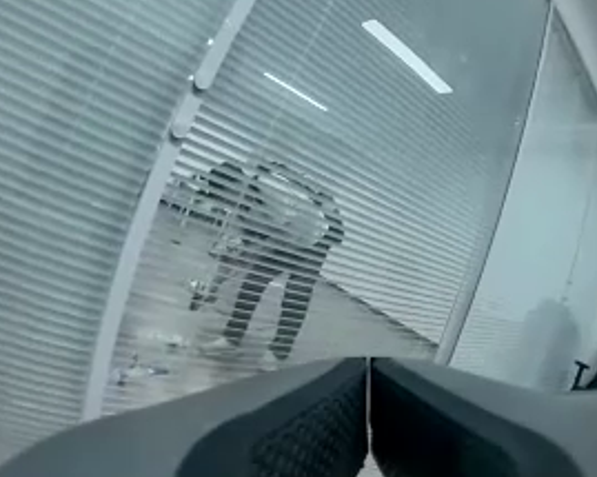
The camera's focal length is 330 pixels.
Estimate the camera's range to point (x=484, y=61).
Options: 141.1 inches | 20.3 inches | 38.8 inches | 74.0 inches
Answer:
38.8 inches
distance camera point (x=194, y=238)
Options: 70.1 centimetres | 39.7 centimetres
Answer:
70.1 centimetres
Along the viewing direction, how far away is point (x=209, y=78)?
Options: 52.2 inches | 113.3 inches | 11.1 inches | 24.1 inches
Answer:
24.1 inches
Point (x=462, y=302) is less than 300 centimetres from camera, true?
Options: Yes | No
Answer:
Yes
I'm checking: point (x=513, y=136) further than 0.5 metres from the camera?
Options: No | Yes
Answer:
Yes
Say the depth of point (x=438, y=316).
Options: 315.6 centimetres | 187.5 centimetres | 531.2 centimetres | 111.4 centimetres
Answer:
111.4 centimetres
